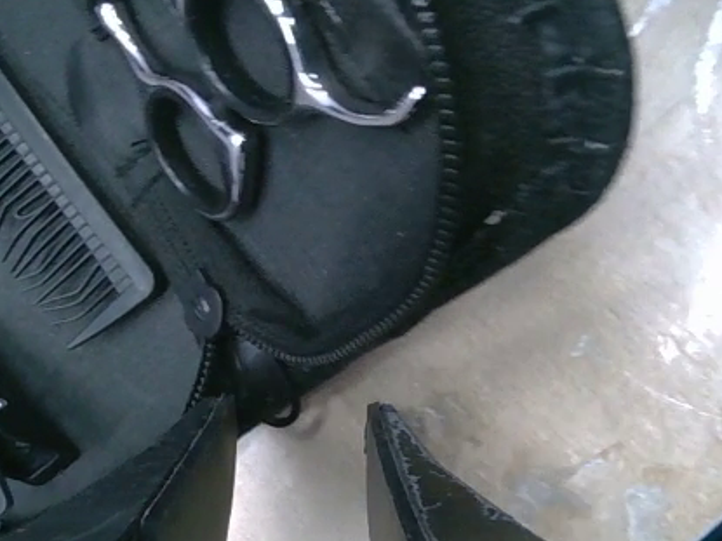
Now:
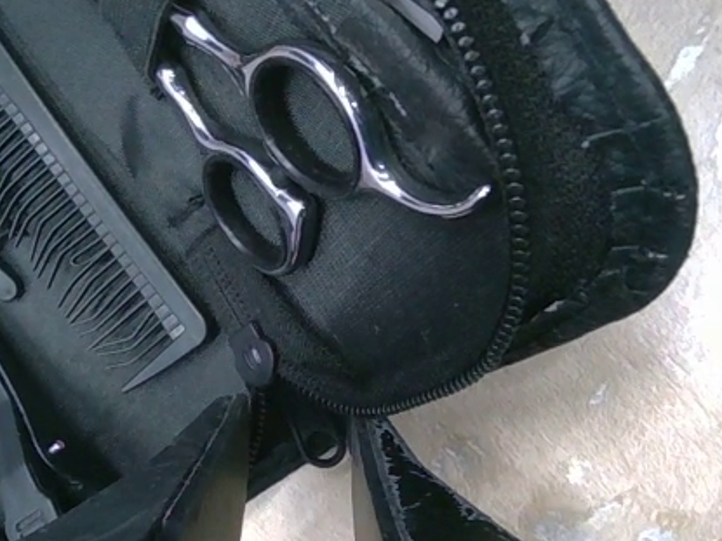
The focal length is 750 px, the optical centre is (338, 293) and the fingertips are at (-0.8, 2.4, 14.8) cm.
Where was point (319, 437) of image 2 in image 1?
[275, 395]
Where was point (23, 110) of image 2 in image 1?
out of view
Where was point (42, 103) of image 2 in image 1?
out of view
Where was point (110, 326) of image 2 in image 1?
[56, 280]
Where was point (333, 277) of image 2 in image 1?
[276, 214]
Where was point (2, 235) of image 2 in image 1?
out of view
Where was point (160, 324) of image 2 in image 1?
[107, 277]
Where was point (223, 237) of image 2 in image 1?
[169, 184]
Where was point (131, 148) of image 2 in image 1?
[77, 96]
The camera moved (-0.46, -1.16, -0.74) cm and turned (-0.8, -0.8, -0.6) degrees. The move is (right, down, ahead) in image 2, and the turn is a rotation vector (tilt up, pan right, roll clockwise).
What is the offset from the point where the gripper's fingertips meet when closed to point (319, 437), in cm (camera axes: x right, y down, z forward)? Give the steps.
Same point in image 1: (275, 395)
Lens distortion: small
With the camera's turn undone = (275, 395) rotated by (0.8, 0.8, 0.6) degrees = (285, 384)
Shift in y = 384 - 437 = -53 px
Pixels from centre = 384 - 293 = 91 px
Depth = (focal length * move down - pixels from centre * move ahead) / shift = (750 * (-1.16) - 91 * (-0.74)) / (-53) = (-870 - (-67.34)) / (-53) = -802.66 / (-53) = 15.1 cm
Right of the camera = (x - centre x) * depth / focal length = (319 - 338) * 15.1 / 750 = -0.4 cm
Down from the camera = (y - centre y) * depth / focal length = (437 - 293) * 15.1 / 750 = 2.9 cm
Offset = (right, down, depth) - fingertips = (-0.4, 2.9, 15.1) - (-0.8, 2.4, 14.8) = (0.4, 0.5, 0.3) cm
Between the fingers? yes
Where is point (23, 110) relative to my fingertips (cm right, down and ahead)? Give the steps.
Same point in image 1: out of view, so can't triangulate
Depth ~ 15.4 cm
Right of the camera = (x - centre x) * depth / focal length = (23 - 338) * 15.4 / 750 = -6.5 cm
Down from the camera = (y - centre y) * depth / focal length = (110 - 293) * 15.4 / 750 = -3.8 cm
Offset = (right, down, depth) - fingertips = (-6.5, -3.8, 15.4) - (-0.8, 2.4, 14.8) = (-5.7, -6.2, 0.6) cm
Between the fingers? no
